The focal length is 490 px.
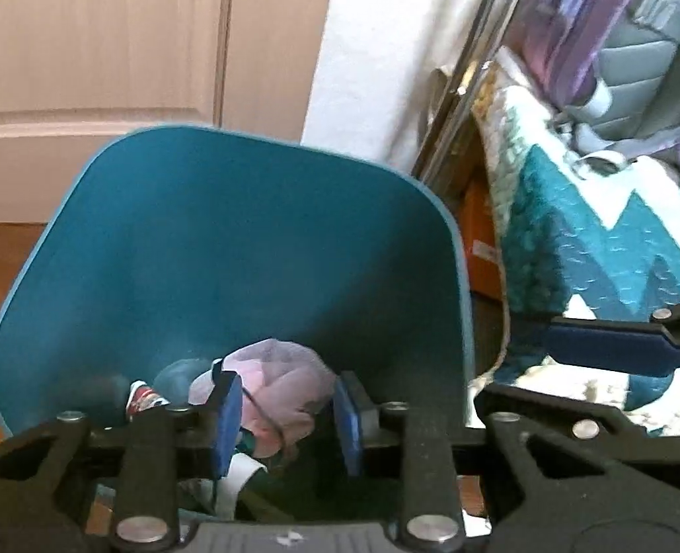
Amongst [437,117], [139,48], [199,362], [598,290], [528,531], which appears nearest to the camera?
[528,531]

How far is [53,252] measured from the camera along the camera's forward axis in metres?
0.233

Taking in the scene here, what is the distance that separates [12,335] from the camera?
0.199 m

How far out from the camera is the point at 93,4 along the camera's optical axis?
474mm

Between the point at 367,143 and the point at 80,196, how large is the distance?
63.7 centimetres

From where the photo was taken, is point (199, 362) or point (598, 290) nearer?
point (598, 290)

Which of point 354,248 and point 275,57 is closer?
point 354,248

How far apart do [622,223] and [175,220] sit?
44.6cm

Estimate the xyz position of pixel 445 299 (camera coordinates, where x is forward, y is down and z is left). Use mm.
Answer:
(274, 13, -59)

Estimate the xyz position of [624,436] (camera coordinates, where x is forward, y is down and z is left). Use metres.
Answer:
(0.100, 0.038, -0.069)

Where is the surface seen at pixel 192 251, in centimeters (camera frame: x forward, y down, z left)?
(36.5, -1.9, 11.2)

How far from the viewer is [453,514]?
6.3cm

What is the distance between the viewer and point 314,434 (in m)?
0.391

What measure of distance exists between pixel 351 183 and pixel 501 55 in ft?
1.414

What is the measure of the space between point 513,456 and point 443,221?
22.2 cm

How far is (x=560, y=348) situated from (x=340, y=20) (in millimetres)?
621

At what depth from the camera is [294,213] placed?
1.114 ft

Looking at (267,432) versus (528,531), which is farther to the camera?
(267,432)

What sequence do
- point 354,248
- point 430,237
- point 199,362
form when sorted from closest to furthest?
point 430,237 → point 354,248 → point 199,362

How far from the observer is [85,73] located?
549 millimetres

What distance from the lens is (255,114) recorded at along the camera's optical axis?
65.6 cm

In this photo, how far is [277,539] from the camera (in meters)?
0.056

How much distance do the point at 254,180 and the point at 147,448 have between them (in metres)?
0.263
